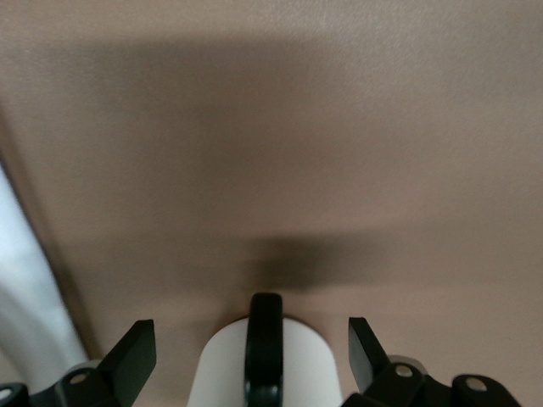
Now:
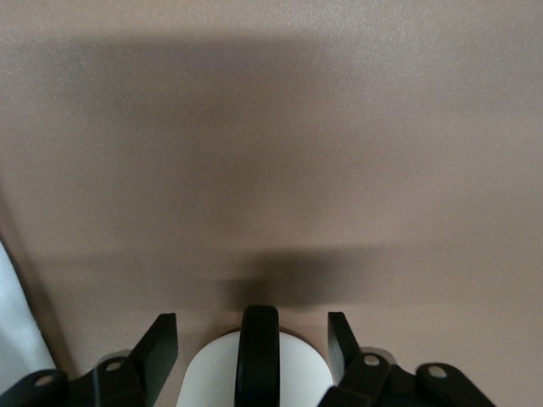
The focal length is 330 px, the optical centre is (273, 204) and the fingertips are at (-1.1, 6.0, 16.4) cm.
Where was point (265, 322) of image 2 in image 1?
[270, 312]
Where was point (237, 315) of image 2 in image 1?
[247, 301]
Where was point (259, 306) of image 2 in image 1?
[265, 294]
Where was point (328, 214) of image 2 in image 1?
[334, 202]
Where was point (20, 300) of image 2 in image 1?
[50, 283]
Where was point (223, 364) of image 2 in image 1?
[234, 354]
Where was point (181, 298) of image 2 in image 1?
[193, 281]
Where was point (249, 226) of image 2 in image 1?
[255, 214]
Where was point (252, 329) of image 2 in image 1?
[258, 319]
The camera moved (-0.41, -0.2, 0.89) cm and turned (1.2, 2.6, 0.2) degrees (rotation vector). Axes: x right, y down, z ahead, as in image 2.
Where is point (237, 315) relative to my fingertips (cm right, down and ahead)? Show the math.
In image 1: (247, 301)
Lens distortion: small
Corrected for the turn = (247, 301) rotated by (-1.2, -2.6, -0.2) degrees = (232, 309)
Shift in y = 309 - 315 = -6 px, too small to triangulate
Estimated depth ≈ 18.6 cm
Right of the camera = (x - centre x) × depth / focal length = (237 - 273) × 18.6 / 330 = -2.0 cm
Down from the camera = (y - centre y) × depth / focal length = (315 - 204) × 18.6 / 330 = 6.3 cm
From the fingertips = (right, down, depth) - fingertips = (-2.0, 6.3, 18.6) - (-1.1, 6.0, 16.4) = (-0.9, 0.3, 2.2) cm
Would closing now pinch that exact spot? no
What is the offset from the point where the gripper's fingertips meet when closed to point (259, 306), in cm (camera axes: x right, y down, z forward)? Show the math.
In image 1: (265, 294)
Lens distortion: small
Corrected for the turn = (265, 294) rotated by (-1.2, -2.6, -0.2) degrees = (250, 302)
Shift in x = 250 - 259 = -9 px, too small to triangulate
Estimated depth ≈ 15.4 cm
Right of the camera = (x - centre x) × depth / focal length = (259 - 273) × 15.4 / 330 = -0.7 cm
Down from the camera = (y - centre y) × depth / focal length = (306 - 204) × 15.4 / 330 = 4.8 cm
From the fingertips = (right, down, depth) - fingertips = (-0.7, 4.8, 15.4) - (-1.1, 6.0, 16.4) = (0.4, -1.2, -1.0) cm
Would closing now pinch that exact spot? maybe
